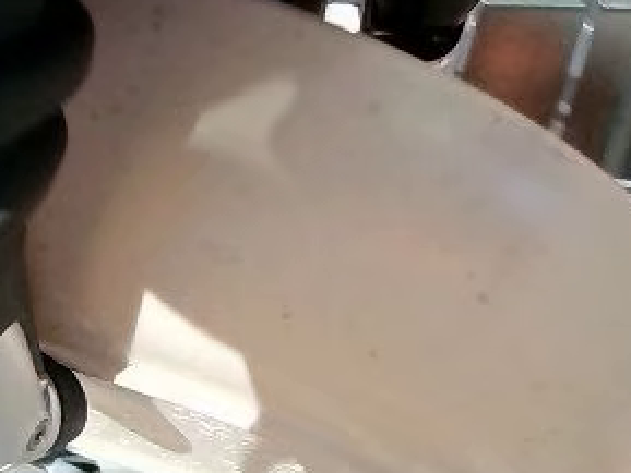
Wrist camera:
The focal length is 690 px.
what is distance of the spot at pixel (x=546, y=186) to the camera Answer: That's 9.7 centimeters.
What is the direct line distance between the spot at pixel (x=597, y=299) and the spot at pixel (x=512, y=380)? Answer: approx 1.6 centimeters
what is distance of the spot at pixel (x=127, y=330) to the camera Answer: Estimated at 9.4 centimeters.
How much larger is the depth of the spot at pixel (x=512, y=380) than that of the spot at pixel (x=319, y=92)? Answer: Estimated 2.4 centimeters.
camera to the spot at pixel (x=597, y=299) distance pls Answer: Depth: 10.6 centimeters.
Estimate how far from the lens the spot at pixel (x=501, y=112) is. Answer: Somewhere near 9.2 centimeters.
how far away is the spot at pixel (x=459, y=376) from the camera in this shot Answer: 10.7 centimeters or so.
